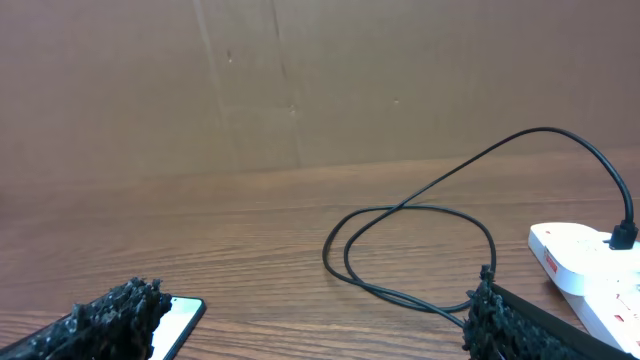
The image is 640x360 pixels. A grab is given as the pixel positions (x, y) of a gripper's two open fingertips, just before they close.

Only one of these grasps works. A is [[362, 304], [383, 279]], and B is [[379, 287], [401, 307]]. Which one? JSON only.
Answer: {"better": "A", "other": "slips"}

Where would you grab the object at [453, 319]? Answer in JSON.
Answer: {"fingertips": [[377, 304], [390, 286]]}

